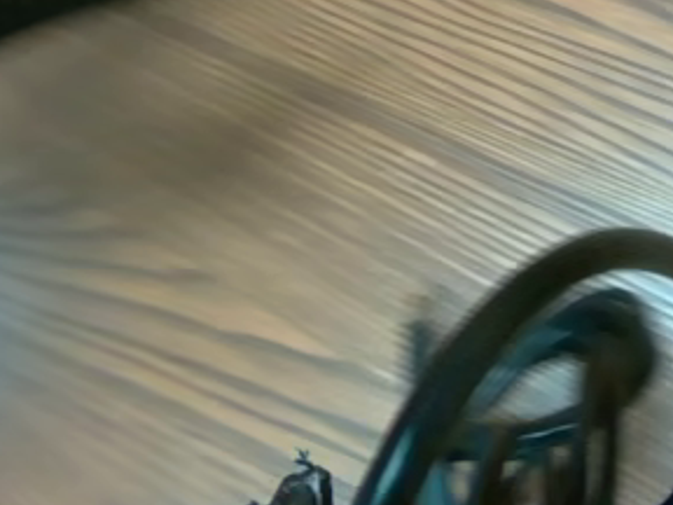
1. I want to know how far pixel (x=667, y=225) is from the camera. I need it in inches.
9.7
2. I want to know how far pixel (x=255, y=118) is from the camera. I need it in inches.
12.5
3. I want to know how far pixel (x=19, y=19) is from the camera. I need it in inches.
6.7
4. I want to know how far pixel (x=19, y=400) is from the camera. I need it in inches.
13.7
